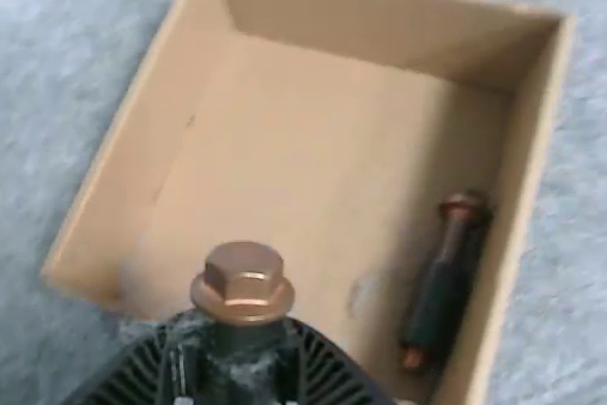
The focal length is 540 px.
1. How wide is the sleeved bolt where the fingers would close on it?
About 1.9 cm.
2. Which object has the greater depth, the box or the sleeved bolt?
The box.
